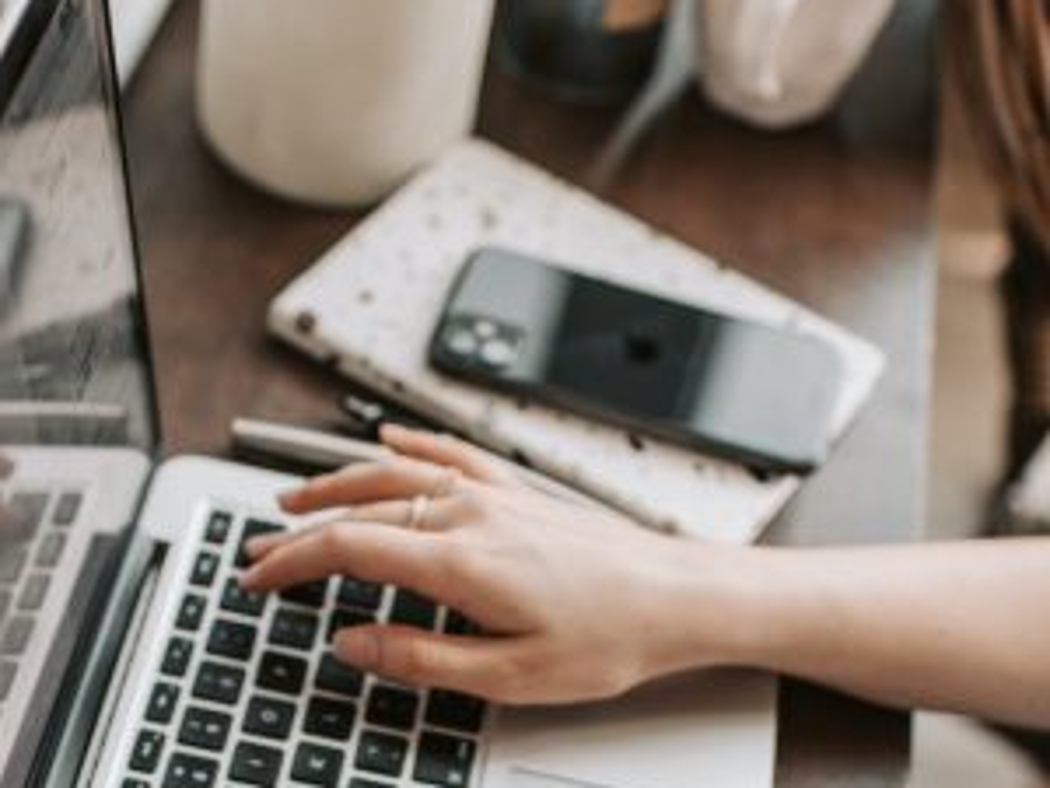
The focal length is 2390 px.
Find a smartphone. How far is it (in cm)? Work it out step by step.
Position in the image: (642, 362)
Edge pixels: (446, 306), (834, 415)
Apparent span = √((834 − 446)² + (415 − 306)²) = 403 px
True span ≈ 14.3 cm
Depth = focal length × true span / apparent span = 2390 × 14.3 / 403 = 84.8 cm
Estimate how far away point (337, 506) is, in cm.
78.5
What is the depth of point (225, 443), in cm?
83.7
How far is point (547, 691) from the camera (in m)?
0.751
